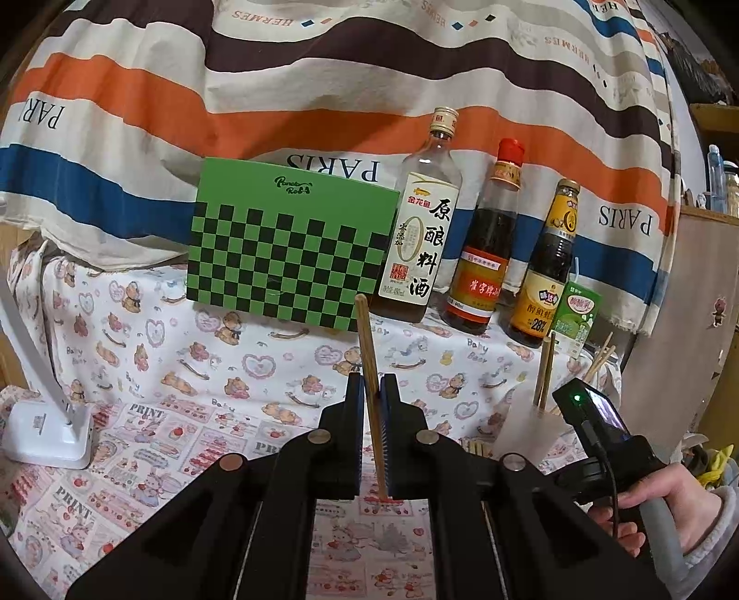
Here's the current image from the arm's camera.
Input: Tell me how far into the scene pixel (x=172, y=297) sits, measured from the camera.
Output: 247mm.
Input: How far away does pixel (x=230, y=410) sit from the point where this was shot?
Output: 295mm.
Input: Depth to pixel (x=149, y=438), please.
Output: 210mm.
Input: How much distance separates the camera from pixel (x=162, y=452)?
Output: 201mm.
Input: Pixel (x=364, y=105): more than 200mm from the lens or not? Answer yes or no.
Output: Yes.
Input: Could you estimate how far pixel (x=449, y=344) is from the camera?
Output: 308mm.
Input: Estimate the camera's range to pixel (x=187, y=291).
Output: 227mm.
